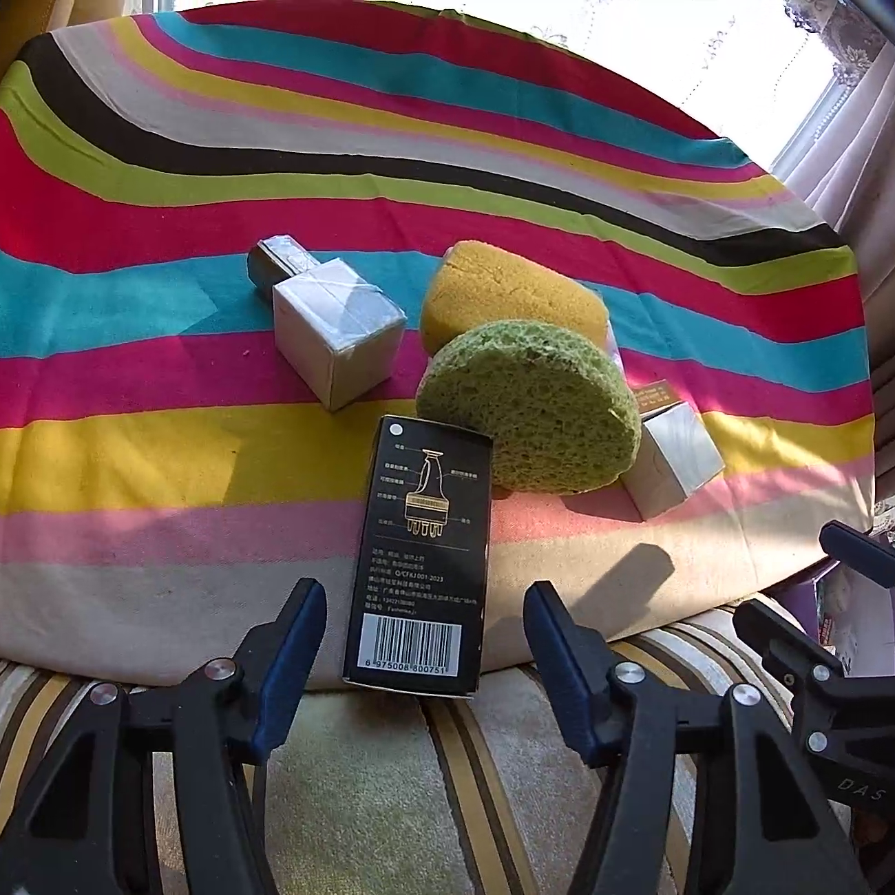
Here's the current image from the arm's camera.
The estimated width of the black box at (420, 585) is 3.7 centimeters.
